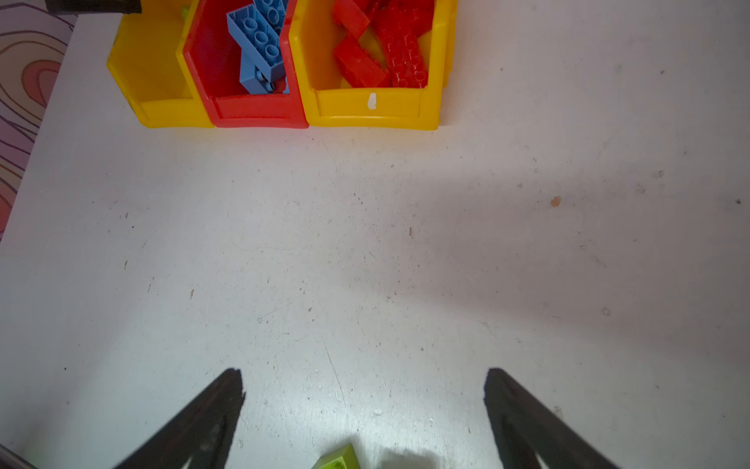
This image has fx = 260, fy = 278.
<question>If air were blown at the yellow bin at column 147, row 67 from the photo's middle outward, which way would the yellow bin at column 147, row 67 be pushed, left or right?</question>
<answer>left</answer>
<question>If the goal is to get the red bin at column 212, row 52 nearer the photo's vertical midline, should I tap its right or left side?</question>
<answer>left</answer>
